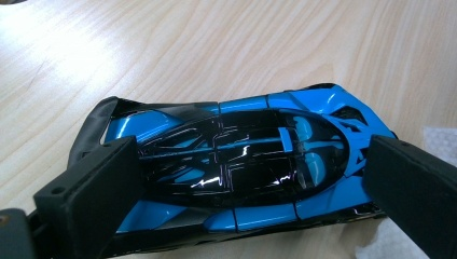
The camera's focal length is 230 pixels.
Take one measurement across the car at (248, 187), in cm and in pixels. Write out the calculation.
True size: about 6.3 cm
Endpoints: (241, 99), (252, 236)
Size in pixels = sqrt((252 - 241)^2 + (236 - 99)^2) = 137 px
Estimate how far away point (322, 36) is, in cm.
17.7
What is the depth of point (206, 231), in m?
0.090
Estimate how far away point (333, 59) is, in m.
0.165
